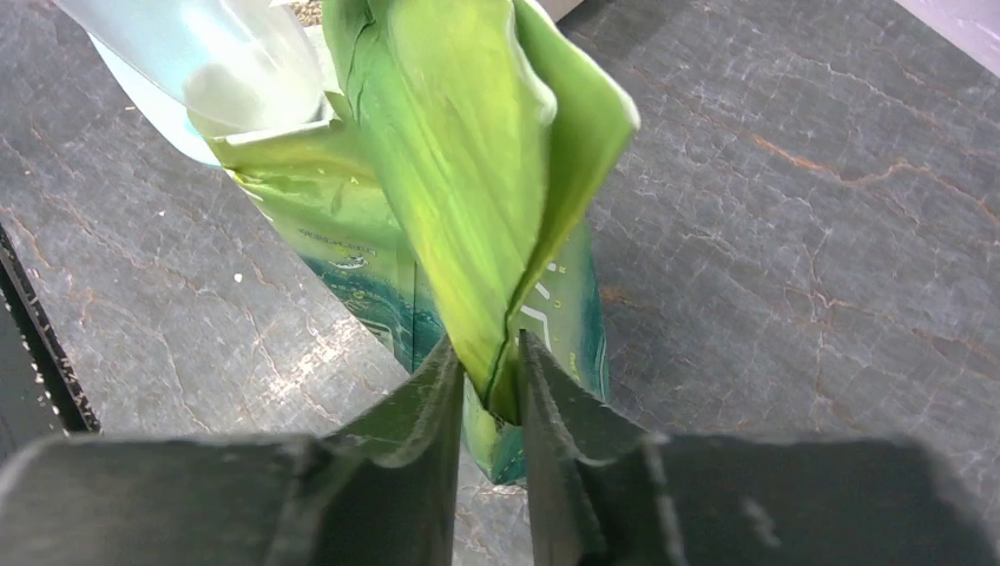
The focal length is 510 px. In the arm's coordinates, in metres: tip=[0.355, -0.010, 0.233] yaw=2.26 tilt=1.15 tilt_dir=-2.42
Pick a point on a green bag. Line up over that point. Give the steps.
Green bag: pixel (494, 147)
Going straight down, the gripper lands at: (490, 344)
Error right in the picture ~ 0.006 m
Error up in the picture ~ 0.033 m
Picture right, in the arm's axes = (cos(yaw), sin(yaw)) = (cos(2.26), sin(2.26)) = (-0.636, 0.772)
Picture up, in the arm's axes = (-sin(yaw), cos(yaw)) = (-0.772, -0.636)
Move = error right * picture right + error up * picture up = 0.006 * (-0.636, 0.772) + 0.033 * (-0.772, -0.636) = (-0.029, -0.016) m
Target = tip + move = (0.355, -0.010) + (-0.029, -0.016) = (0.326, -0.026) m
Distance to move = sqrt((-0.029)**2 + (-0.016)**2) = 0.033 m
Lined up already (within 0.02 m)? 0.033 >= 0.02, so no
